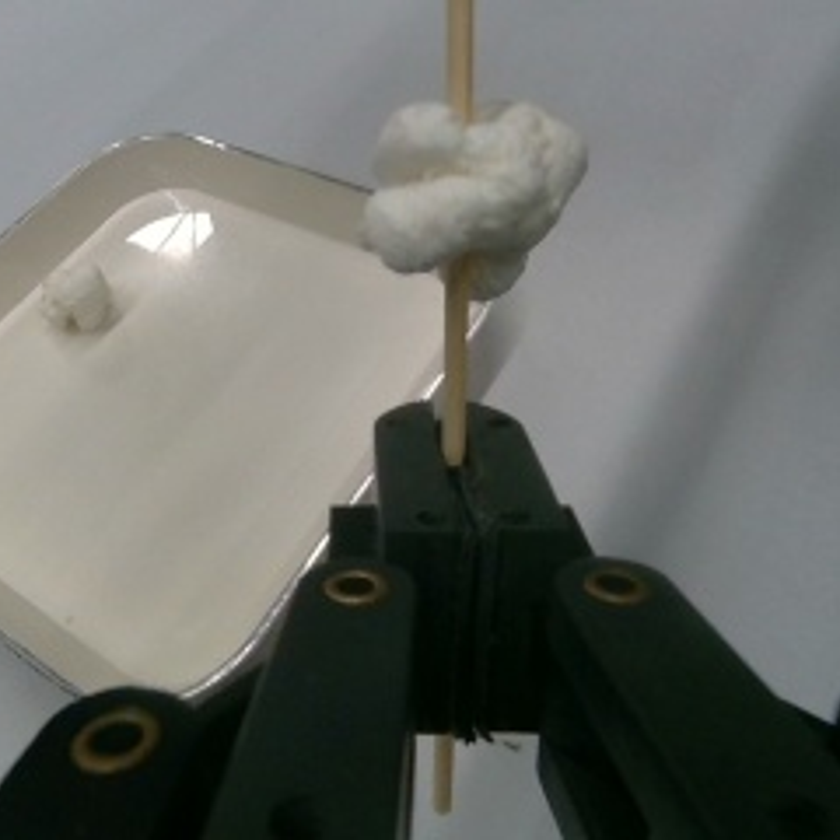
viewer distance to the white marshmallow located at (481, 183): 9 cm.
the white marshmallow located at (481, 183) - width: 2 cm.
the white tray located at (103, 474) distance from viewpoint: 20 cm.
